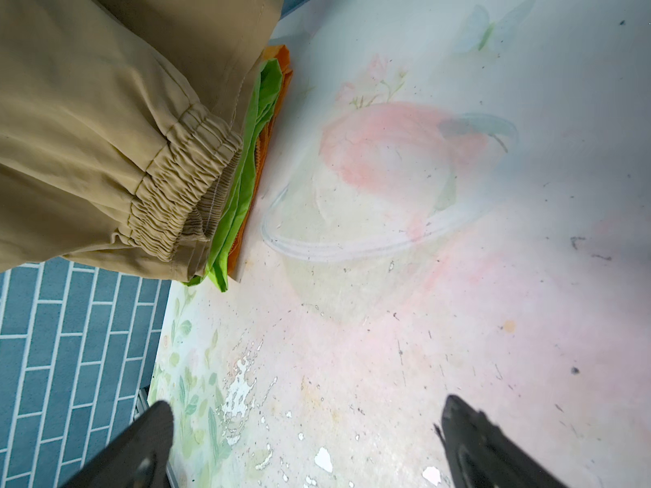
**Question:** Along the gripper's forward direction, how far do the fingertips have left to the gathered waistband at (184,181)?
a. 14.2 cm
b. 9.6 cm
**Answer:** a.

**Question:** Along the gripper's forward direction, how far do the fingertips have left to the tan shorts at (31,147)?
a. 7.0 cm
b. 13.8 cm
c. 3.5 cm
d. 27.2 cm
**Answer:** b.

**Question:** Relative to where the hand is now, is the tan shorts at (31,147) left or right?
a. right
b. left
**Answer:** b.

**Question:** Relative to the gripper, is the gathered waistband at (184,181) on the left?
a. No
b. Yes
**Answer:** b.

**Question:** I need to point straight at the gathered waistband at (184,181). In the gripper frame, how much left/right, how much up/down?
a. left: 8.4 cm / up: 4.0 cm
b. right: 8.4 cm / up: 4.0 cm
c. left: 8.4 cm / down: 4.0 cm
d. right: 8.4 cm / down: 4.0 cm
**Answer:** a.

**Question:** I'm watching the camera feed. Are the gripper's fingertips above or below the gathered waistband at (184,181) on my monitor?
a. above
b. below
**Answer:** b.

